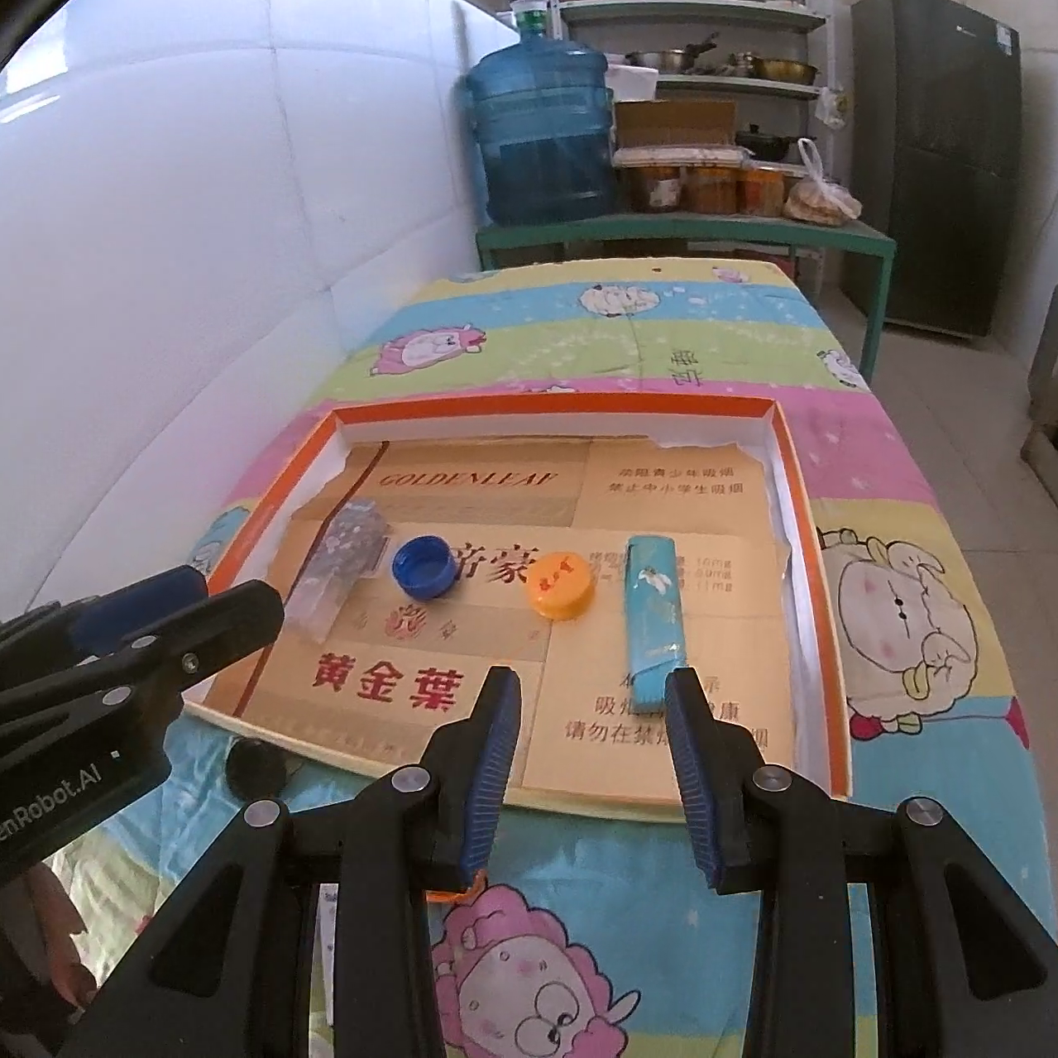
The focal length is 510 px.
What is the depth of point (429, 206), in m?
0.63
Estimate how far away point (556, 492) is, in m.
0.28
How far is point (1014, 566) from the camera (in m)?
0.84
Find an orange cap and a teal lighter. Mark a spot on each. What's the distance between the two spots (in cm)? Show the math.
Orange cap: pixel (562, 585), depth ~ 21.9 cm
Teal lighter: pixel (653, 615), depth ~ 20.5 cm
Gap across the image ~ 4.0 cm
Depth gap = 21.9 - 20.5 = 1.4 cm
Distance = sqrt(gap across the image**2 + depth gap**2) = sqrt(4.0**2 + 1.4**2) = 4.2 cm
